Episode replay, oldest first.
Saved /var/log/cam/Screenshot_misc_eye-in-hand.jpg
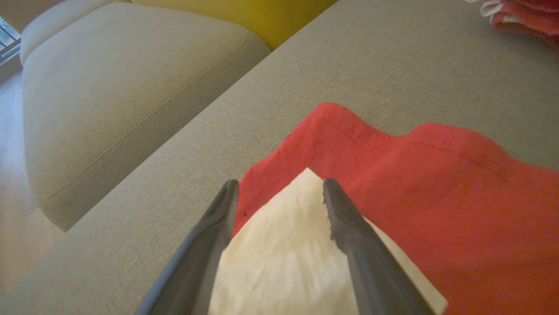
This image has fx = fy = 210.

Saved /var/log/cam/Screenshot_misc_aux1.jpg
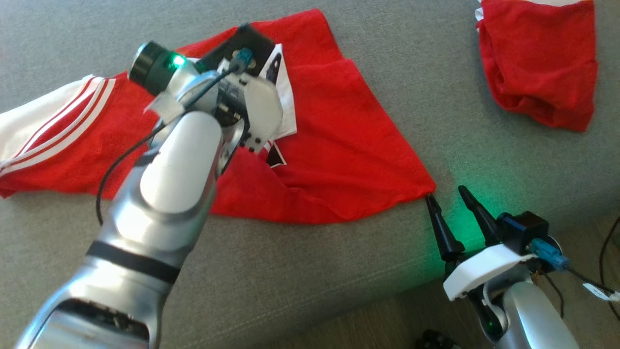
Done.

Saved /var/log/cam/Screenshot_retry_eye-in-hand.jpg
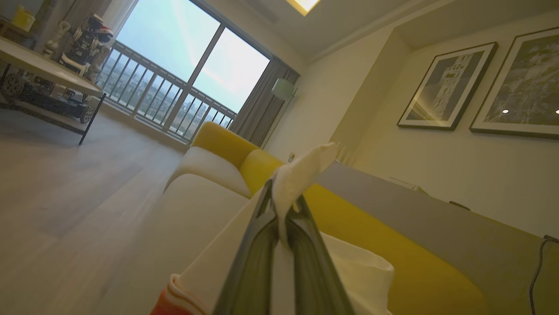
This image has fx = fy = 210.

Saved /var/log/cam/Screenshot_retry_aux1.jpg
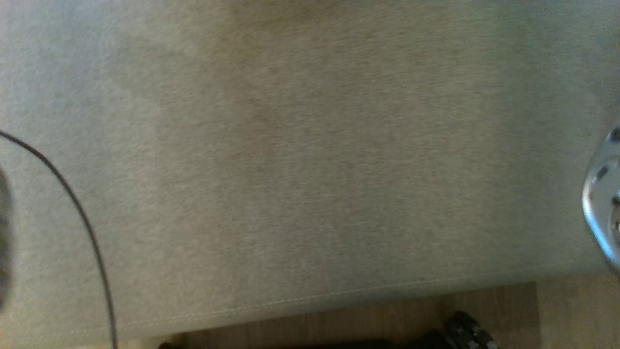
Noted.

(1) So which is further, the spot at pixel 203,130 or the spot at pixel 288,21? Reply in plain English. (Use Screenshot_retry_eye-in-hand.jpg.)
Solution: The spot at pixel 288,21.
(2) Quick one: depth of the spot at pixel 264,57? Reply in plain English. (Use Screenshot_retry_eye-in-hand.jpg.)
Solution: About 140.3 inches.
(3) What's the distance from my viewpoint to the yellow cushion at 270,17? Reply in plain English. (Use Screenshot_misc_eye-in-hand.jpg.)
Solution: The depth is 18.2 inches.
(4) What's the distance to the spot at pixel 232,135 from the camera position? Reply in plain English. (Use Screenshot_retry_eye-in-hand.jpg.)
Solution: Close to 104.4 inches.
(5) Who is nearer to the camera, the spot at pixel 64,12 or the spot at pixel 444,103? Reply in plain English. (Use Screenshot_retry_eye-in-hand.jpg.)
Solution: Should be the spot at pixel 444,103.
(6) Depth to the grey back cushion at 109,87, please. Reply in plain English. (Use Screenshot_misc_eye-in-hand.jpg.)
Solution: About 16.5 inches from the camera.
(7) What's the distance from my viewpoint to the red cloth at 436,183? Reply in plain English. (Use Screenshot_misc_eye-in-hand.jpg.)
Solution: 5.5 inches or so.
